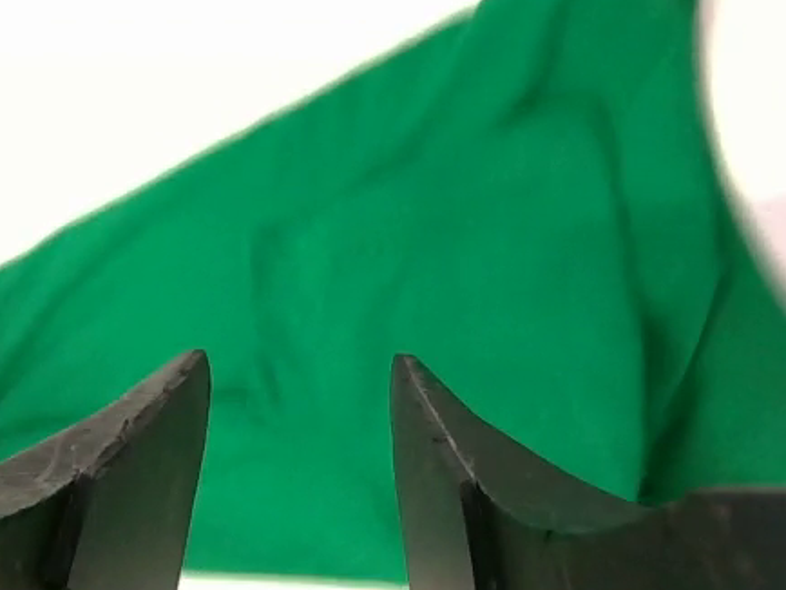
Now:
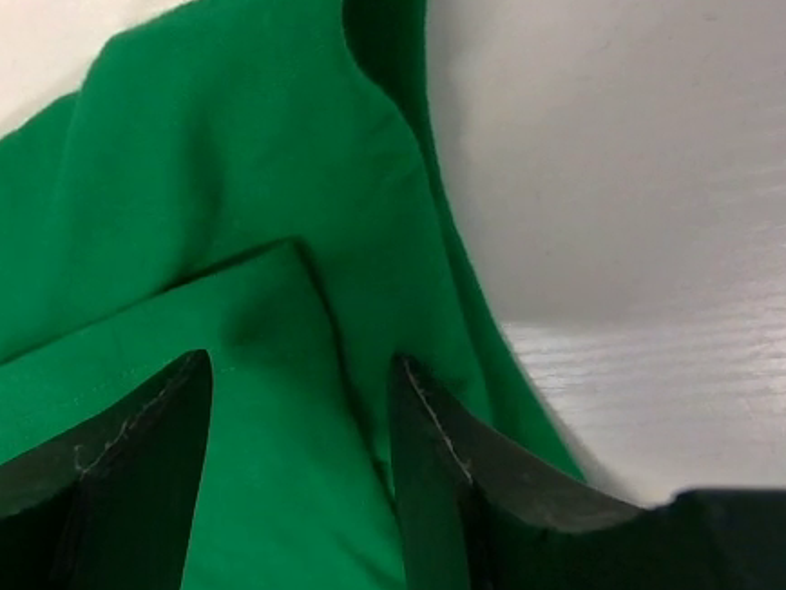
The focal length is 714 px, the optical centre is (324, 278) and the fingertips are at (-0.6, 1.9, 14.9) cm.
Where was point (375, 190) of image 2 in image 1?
[653, 70]
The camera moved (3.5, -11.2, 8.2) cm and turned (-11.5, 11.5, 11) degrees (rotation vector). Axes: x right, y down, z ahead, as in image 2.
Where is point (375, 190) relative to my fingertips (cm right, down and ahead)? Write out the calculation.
Match in image 1: (653, 70)
Lens distortion: small
Corrected for the turn = (653, 70) rotated by (11.5, -11.5, -11) degrees = (454, -126)
Disparity in y = -126 - 190 = -316 px
Pixels from centre = -126 - 278 = -404 px
Depth = (focal length * move down - pixels from centre * move ahead) / disparity = (714 * (-11.2) - (-404) * 8.2) / (-316) = (-7996.8 - (-3312.8)) / (-316) = -4684 / (-316) = 14.8 cm
Right of the camera = (x - centre x) * depth / focal length = (375 - 324) * 14.8 / 714 = 1.1 cm
Down from the camera = (y - centre y) * depth / focal length = (190 - 278) * 14.8 / 714 = -1.8 cm
From the fingertips = (right, down, depth) - fingertips = (1.1, -1.8, 14.8) - (-0.6, 1.9, 14.9) = (1.7, -3.7, -0.1) cm
Between the fingers? no
